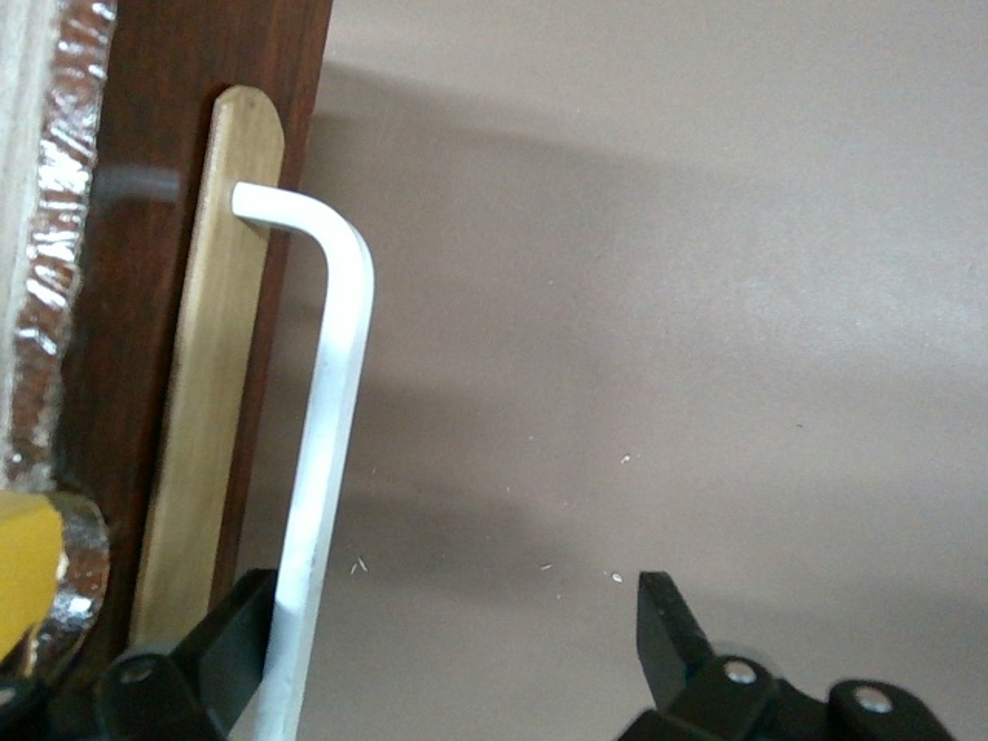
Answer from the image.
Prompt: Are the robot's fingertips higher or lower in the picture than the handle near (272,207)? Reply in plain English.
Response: The robot's fingertips are lower in the picture.

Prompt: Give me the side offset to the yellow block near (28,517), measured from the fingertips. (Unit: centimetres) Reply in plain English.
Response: The arm's lateral step to align the jaws with the yellow block near (28,517) is 7.5 cm to the left.

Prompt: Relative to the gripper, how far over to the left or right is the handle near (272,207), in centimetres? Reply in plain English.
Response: With respect to the gripper tips, the lateral displacement of the handle near (272,207) is 4.2 cm to the left.

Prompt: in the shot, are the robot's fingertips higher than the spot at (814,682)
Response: Yes.

